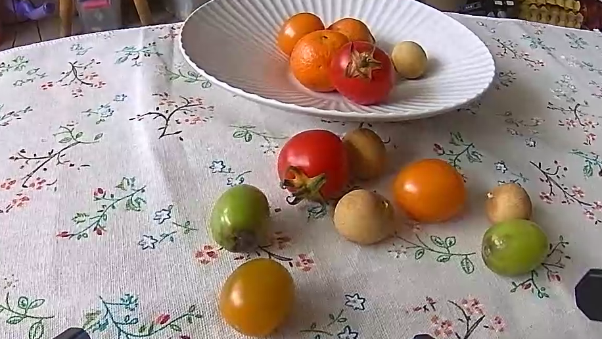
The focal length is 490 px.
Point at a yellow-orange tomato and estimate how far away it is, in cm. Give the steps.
Location: (430, 192)
Edge pixels: (426, 159), (432, 222)
Apparent size = √((432 − 426)² + (222 − 159)²) = 63 px
Real size ≈ 3.1 cm
Depth = focal length × real size / apparent size = 490 × 3.1 / 63 = 24.1 cm
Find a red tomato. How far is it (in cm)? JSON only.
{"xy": [361, 70], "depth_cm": 25.7}
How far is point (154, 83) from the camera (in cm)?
32.7
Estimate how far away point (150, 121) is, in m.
0.294
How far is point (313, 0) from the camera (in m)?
0.370
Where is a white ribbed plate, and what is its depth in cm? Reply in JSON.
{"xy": [229, 37], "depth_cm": 33.0}
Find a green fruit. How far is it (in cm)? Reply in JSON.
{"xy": [514, 249], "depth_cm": 20.2}
